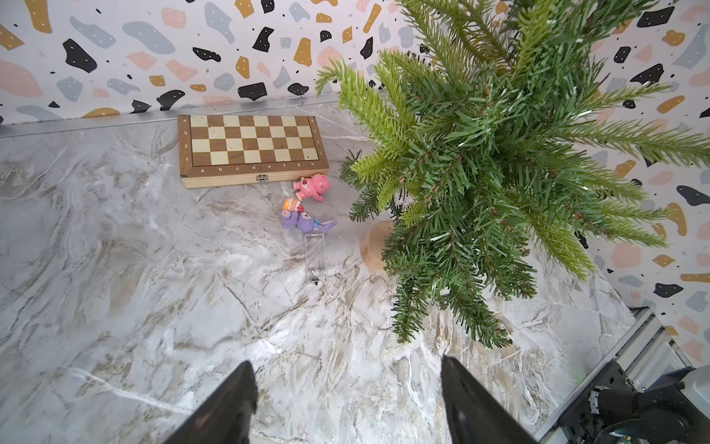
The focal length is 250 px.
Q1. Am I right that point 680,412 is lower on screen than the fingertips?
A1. yes

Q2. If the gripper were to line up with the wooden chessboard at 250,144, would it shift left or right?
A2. left

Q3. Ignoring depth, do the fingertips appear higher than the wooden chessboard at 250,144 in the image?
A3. no

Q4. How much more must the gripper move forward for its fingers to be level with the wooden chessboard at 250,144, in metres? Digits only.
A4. 0.388

